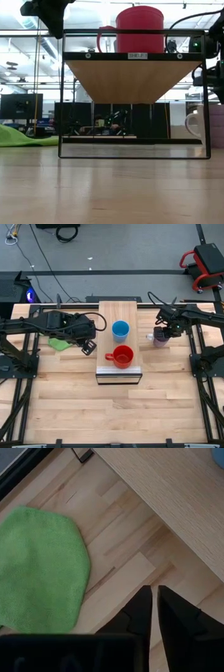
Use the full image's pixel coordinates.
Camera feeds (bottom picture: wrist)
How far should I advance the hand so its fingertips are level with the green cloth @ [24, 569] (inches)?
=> roughly 8.7in
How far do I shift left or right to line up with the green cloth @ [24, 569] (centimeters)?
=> left: 20.4cm
